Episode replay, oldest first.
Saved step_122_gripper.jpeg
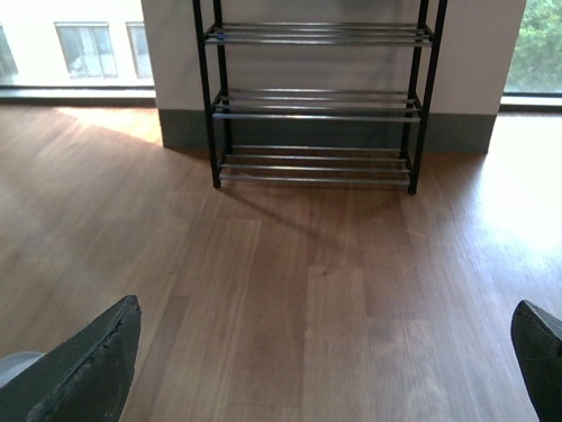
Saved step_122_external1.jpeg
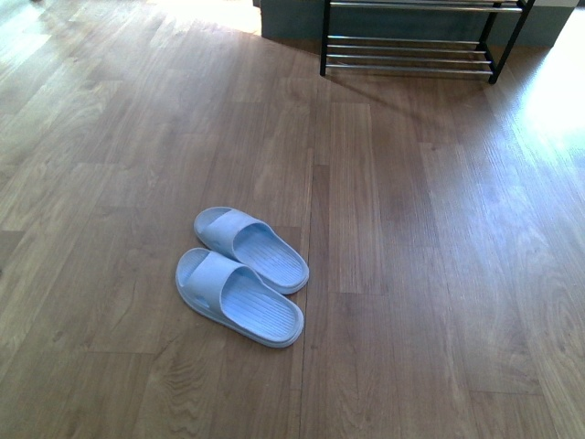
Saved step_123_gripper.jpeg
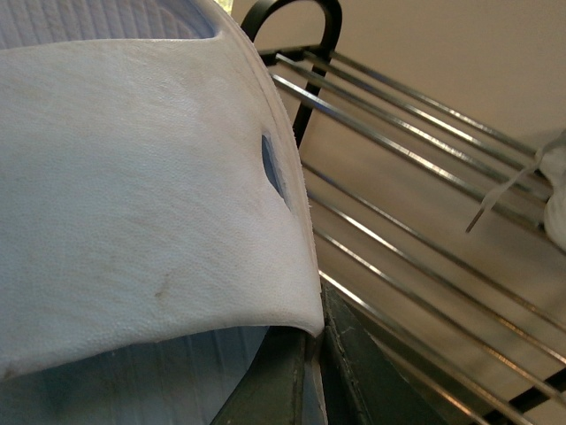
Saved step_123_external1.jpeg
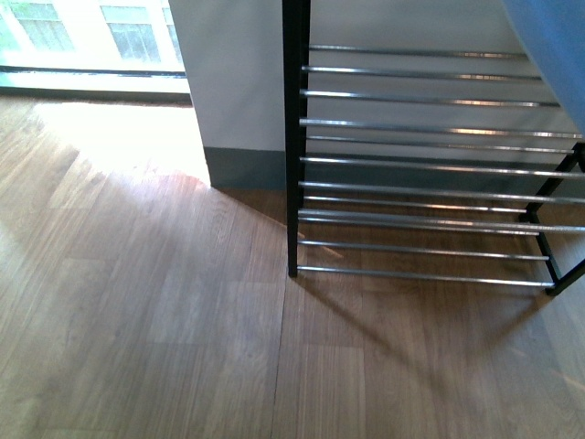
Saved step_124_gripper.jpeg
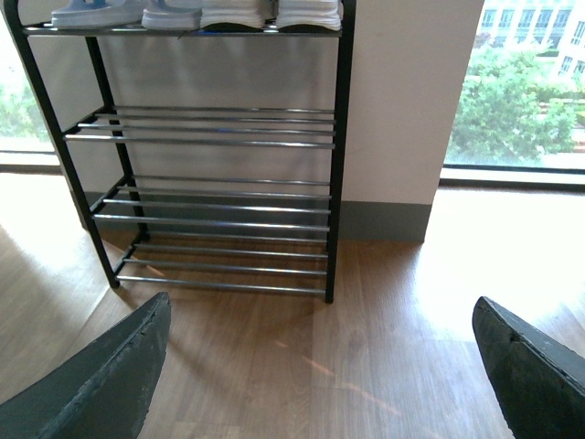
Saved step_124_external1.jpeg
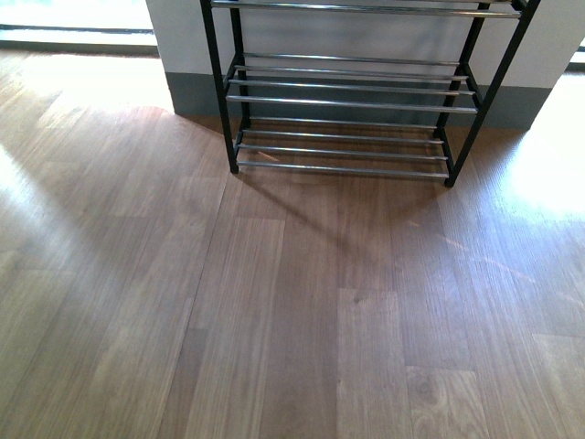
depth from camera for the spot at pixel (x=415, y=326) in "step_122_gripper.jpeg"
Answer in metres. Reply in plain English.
About 0.747 metres.
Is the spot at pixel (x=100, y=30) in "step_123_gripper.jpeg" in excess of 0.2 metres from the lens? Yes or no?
no
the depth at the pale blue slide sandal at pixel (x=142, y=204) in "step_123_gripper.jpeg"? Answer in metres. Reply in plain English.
Maybe 0.062 metres.
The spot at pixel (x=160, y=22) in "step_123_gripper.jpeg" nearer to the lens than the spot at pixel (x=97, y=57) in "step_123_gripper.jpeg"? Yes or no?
no
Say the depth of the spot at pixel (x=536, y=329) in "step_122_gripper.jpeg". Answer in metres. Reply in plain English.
0.089 metres from the camera.
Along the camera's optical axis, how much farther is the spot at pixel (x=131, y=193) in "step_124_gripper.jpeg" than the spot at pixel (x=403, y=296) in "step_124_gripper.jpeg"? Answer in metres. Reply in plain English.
Around 0.165 metres deeper.
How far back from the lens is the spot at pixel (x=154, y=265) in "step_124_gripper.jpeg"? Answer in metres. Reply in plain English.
Close to 0.921 metres.
